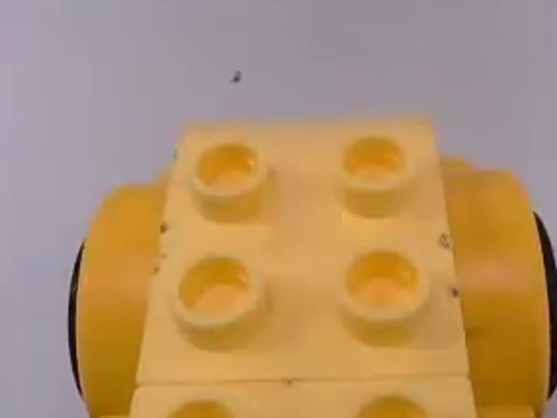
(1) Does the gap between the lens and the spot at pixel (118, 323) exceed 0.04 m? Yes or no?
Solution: yes
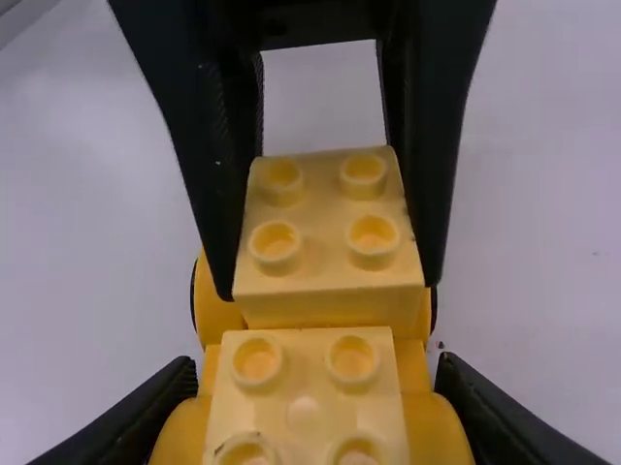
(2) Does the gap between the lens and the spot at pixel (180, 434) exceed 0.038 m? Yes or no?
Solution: yes
